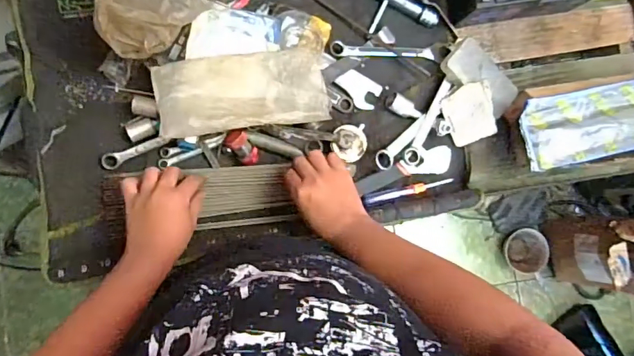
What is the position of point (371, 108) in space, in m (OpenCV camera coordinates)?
(0.085, -0.108, 0.712)

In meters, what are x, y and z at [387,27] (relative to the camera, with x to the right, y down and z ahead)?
(0.112, -0.239, 0.728)

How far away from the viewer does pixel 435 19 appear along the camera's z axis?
2.417ft

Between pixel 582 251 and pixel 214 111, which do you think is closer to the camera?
pixel 214 111

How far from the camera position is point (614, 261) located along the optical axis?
1.17 meters

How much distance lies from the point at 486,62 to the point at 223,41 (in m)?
0.40

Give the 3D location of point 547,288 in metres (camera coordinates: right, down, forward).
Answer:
(0.763, 0.366, 1.532)

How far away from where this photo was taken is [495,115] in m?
0.72

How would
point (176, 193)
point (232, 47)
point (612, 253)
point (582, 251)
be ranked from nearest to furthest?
point (176, 193), point (232, 47), point (612, 253), point (582, 251)

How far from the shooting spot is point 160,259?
549 millimetres

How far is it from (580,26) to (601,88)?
129 millimetres

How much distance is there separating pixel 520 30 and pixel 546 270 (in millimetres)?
994

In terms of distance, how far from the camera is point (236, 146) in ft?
2.17

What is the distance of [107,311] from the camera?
1.590 feet

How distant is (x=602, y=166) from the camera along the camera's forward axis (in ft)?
2.41

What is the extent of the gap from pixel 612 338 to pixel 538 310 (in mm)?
223

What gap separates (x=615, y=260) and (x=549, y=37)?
0.70 metres

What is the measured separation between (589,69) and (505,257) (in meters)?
0.85

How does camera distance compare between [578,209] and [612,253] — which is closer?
[612,253]

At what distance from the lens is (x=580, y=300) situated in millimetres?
1549

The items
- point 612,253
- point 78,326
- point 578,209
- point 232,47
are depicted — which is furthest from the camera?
point 578,209

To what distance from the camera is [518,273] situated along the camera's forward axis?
5.052ft

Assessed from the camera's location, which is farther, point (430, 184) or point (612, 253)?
point (612, 253)
